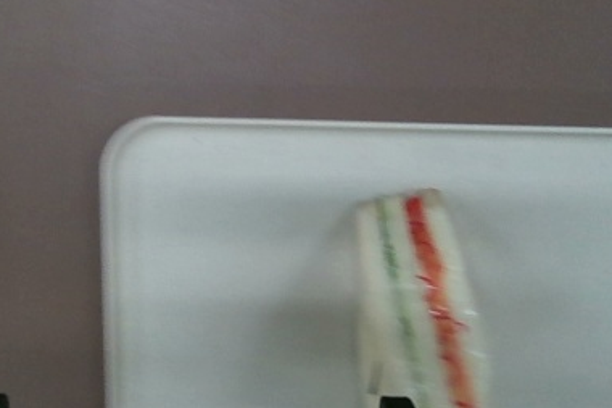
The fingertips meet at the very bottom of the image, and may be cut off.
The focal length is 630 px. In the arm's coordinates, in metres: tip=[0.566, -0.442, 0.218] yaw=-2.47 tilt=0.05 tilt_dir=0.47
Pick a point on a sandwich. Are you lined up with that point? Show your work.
Sandwich: pixel (422, 320)
Spot straight below the gripper: (242, 235)
Offset right in the image ≈ 0.095 m
Offset up in the image ≈ -0.030 m
Image right, in the arm's axes = (cos(yaw), sin(yaw)) = (cos(-2.47), sin(-2.47)) = (-0.783, -0.622)
Image up, in the arm's axes = (-sin(yaw), cos(yaw)) = (0.622, -0.783)
Move = offset right × image right + offset up × image up = 0.095 × (-0.783, -0.622) + (-0.030) × (0.622, -0.783) = (-0.093, -0.036) m
New position = tip + move = (0.566, -0.442) + (-0.093, -0.036) = (0.473, -0.478) m
Distance to move = √((-0.093)² + (-0.036)²) = 0.100 m
Lined up (within 0.02 m)? 0.100 ≥ 0.02, so no
